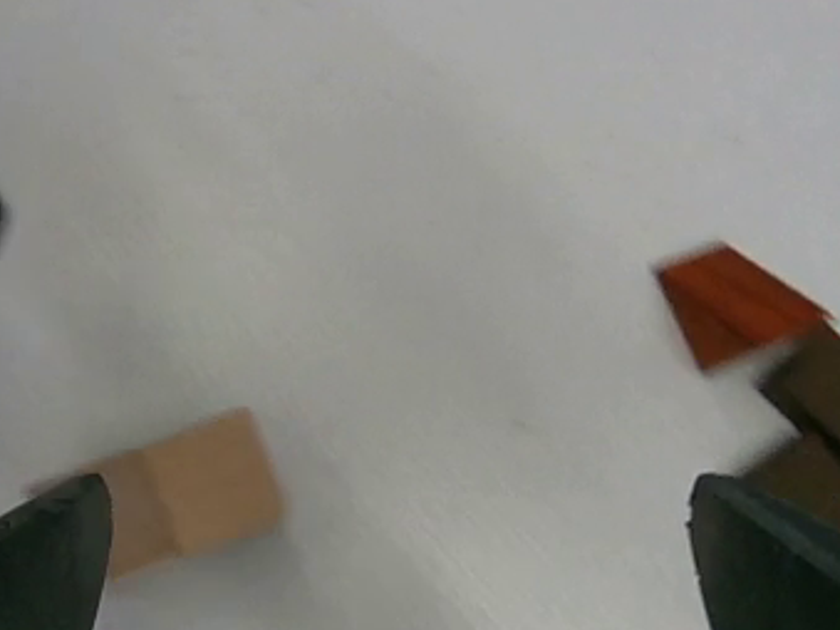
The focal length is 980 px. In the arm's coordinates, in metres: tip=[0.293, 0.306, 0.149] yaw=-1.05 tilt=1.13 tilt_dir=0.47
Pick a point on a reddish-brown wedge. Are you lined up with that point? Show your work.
Reddish-brown wedge: pixel (732, 301)
Spot straight below the gripper: (352, 541)
Gap right in the picture ≈ 0.120 m
Gap up in the picture ≈ 0.077 m
Picture right, in the arm's axes = (cos(yaw), sin(yaw)) = (cos(-1.05), sin(-1.05)) = (0.498, -0.867)
Picture up, in the arm's axes = (-sin(yaw), cos(yaw)) = (0.867, 0.498)
Move = gap right × picture right + gap up × picture up = 0.120 × (0.498, -0.867) + 0.077 × (0.867, 0.498) = (0.127, -0.066) m
Target = tip + move = (0.293, 0.306) + (0.127, -0.066) = (0.420, 0.240) m
Length of the move = √(0.127² + (-0.066)²) = 0.143 m
Lined up (within 0.02 m)? 0.143 ≥ 0.02, so no
